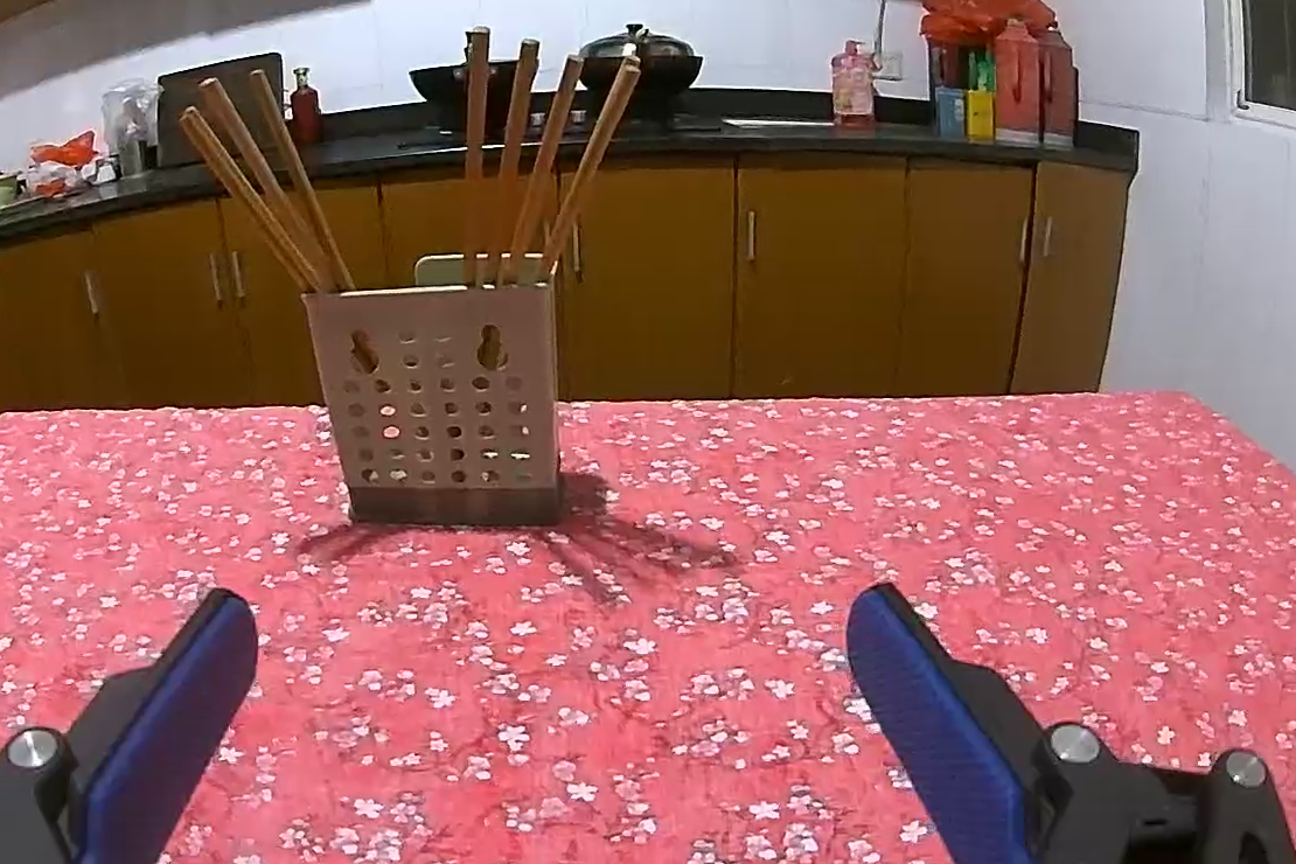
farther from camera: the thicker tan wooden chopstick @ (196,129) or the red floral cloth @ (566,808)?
My answer is the thicker tan wooden chopstick.
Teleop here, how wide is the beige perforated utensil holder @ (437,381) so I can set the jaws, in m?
I'd put it at 0.13 m.
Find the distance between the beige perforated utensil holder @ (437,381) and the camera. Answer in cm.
Depth: 38 cm.
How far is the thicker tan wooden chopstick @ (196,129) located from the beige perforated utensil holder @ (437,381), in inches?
Looks like 7 in.
